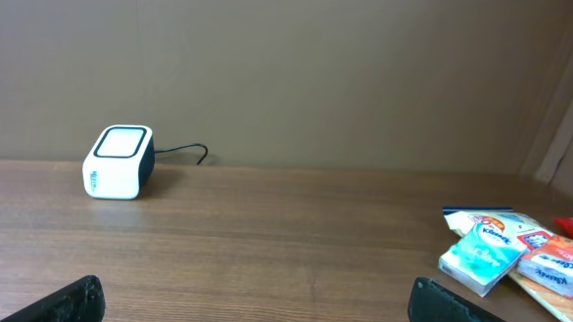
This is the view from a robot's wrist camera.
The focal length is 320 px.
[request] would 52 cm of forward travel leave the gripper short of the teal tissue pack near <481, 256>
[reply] no
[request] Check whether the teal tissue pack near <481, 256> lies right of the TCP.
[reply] yes
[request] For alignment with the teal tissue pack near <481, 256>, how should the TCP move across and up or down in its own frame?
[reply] 24.7 cm right, 15.5 cm down
